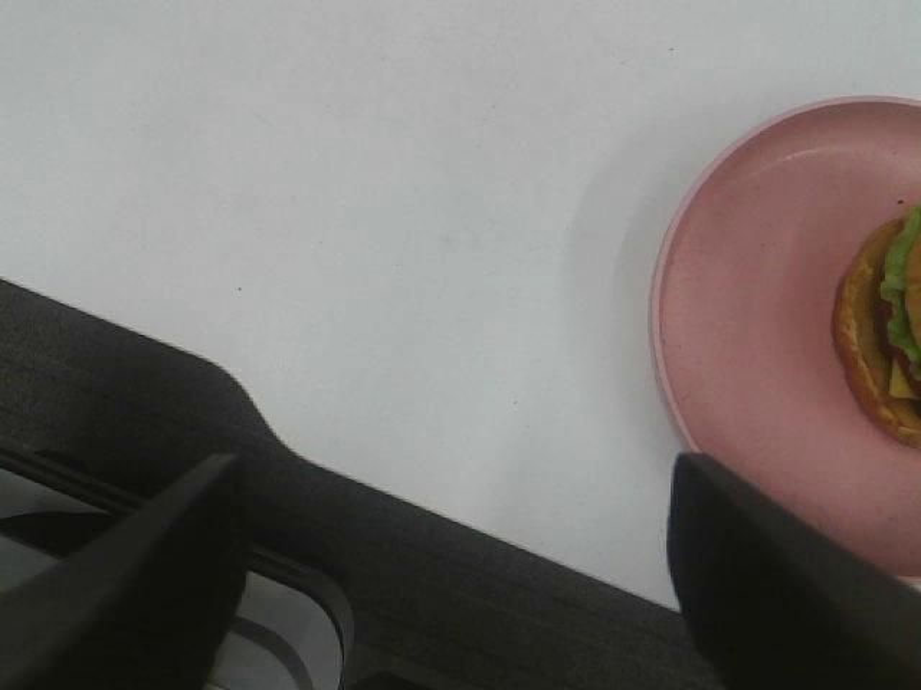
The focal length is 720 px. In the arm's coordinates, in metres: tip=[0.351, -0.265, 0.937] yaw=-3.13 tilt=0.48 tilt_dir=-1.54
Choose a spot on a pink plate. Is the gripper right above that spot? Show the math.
Pink plate: at (749, 316)
Spot straight below the gripper: (454, 439)
Error right in the image: about 0.130 m
Error up in the image: about 0.056 m
Image right, in the arm's axes = (cos(yaw), sin(yaw)) = (cos(-3.13), sin(-3.13)) = (-1.000, -0.012)
Image up, in the arm's axes = (-sin(yaw), cos(yaw)) = (0.012, -1.000)
Move = error right * image right + error up * image up = 0.130 * (-1.000, -0.012) + 0.056 * (0.012, -1.000) = (-0.129, -0.058) m
New position = tip + move = (0.351, -0.265) + (-0.129, -0.058) = (0.222, -0.323) m
Length of the move = sqrt((-0.129)^2 + (-0.058)^2) = 0.141 m
Lined up (within 0.02 m)? 0.141 >= 0.02, so no
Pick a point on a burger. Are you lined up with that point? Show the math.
Burger: at (890, 334)
Spot straight below the gripper: (454, 439)
Error right in the image: about 0.161 m
Error up in the image: about 0.043 m
Image right, in the arm's axes = (cos(yaw), sin(yaw)) = (cos(-3.13), sin(-3.13)) = (-1.000, -0.012)
Image up, in the arm's axes = (-sin(yaw), cos(yaw)) = (0.012, -1.000)
Move = error right * image right + error up * image up = 0.161 * (-1.000, -0.012) + 0.043 * (0.012, -1.000) = (-0.160, -0.045) m
New position = tip + move = (0.351, -0.265) + (-0.160, -0.045) = (0.191, -0.310) m
Length of the move = sqrt((-0.160)^2 + (-0.045)^2) = 0.166 m
Lined up (within 0.02 m)? 0.166 >= 0.02, so no
